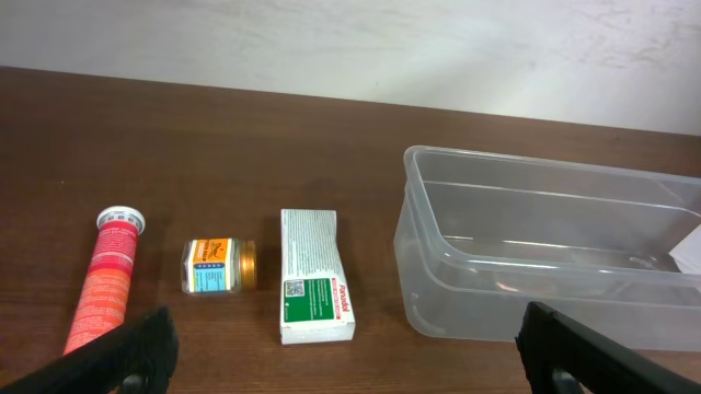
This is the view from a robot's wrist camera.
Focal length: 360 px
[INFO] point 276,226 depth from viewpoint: 34.6 cm.
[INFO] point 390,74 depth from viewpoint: 59.2 cm.
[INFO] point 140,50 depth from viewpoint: 52.8 cm.
